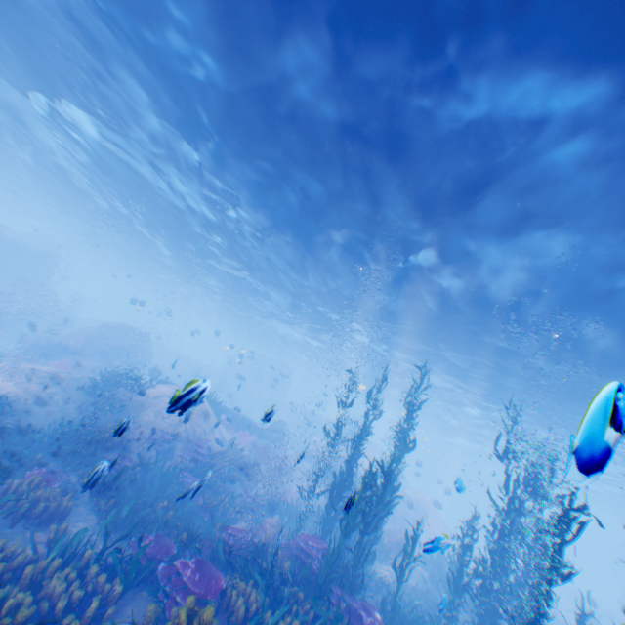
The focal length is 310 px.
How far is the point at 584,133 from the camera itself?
6.71 meters

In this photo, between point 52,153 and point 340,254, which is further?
point 52,153

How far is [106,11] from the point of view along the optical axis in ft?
30.2

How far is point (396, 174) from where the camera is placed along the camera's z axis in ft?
32.1

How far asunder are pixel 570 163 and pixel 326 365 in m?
37.1

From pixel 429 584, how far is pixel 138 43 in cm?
2452

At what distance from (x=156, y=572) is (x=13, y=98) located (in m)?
22.6

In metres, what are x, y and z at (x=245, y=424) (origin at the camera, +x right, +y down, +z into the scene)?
(-4.94, 8.26, 23.08)

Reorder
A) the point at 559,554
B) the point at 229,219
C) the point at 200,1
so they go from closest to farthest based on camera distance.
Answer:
the point at 559,554
the point at 200,1
the point at 229,219

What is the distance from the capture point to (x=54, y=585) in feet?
18.9

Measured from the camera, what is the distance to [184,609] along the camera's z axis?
4777 millimetres

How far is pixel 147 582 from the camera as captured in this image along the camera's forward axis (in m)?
7.02

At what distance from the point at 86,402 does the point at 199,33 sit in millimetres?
15209

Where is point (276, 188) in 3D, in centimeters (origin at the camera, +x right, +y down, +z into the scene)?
(-150, -519, 1312)

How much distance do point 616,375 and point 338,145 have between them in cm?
1597

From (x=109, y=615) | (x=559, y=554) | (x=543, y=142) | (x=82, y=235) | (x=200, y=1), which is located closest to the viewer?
(x=109, y=615)

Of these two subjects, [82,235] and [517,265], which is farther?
[82,235]

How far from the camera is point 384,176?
10070mm

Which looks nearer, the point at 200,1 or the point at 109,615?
the point at 109,615

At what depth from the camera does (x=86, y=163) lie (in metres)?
19.2

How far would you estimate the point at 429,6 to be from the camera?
6020mm

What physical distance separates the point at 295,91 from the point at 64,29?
8.71 m

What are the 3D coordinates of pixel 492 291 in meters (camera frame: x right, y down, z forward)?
(7.39, -0.86, 12.81)
